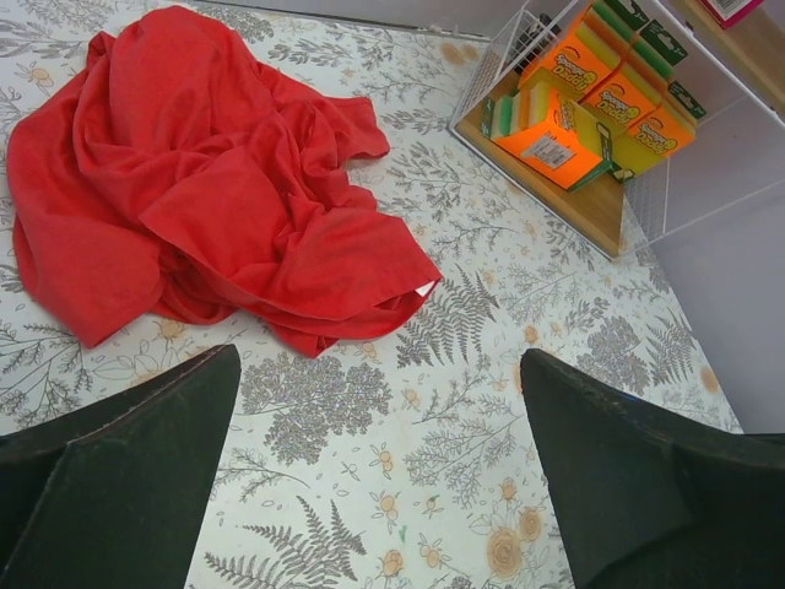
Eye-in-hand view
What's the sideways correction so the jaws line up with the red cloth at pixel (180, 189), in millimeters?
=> 141 mm to the left
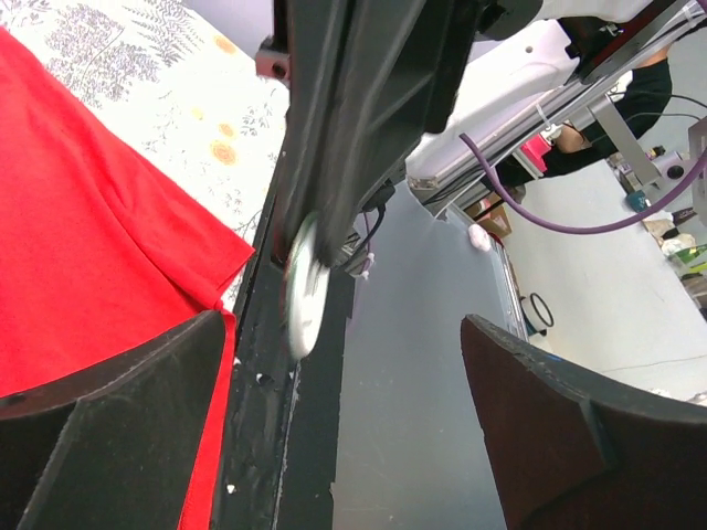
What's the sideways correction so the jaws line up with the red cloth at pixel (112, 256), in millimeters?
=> 177 mm to the left
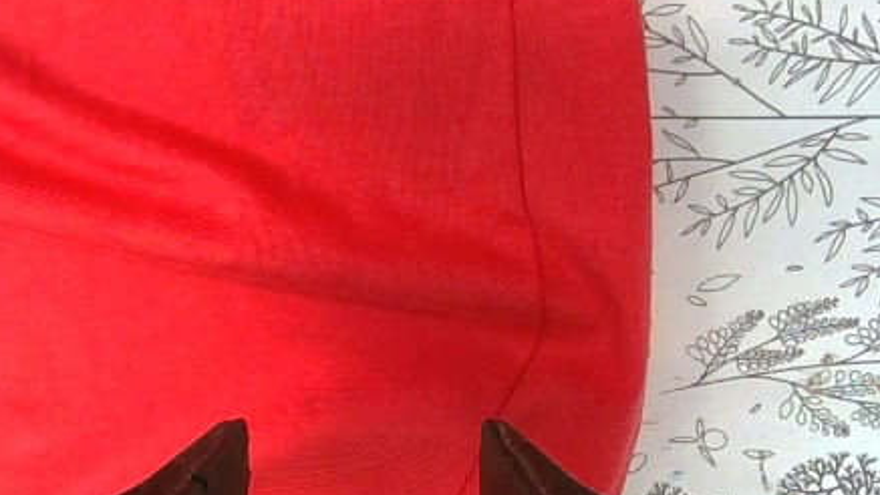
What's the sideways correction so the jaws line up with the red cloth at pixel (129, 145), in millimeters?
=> 60 mm to the left
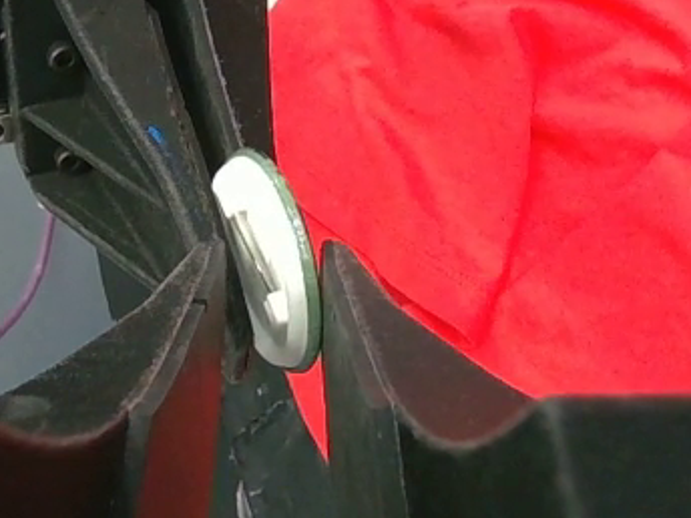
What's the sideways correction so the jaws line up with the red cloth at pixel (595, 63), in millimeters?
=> 140 mm to the right
